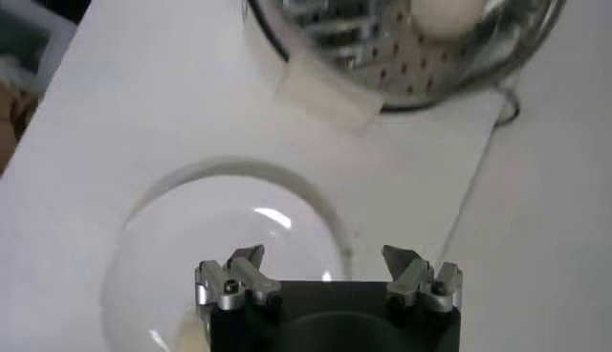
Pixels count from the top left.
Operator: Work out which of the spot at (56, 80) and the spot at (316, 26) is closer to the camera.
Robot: the spot at (316, 26)
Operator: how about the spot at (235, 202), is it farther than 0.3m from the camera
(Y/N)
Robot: Y
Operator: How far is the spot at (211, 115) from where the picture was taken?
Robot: 0.424m
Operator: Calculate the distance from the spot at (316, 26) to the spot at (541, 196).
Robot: 0.349m
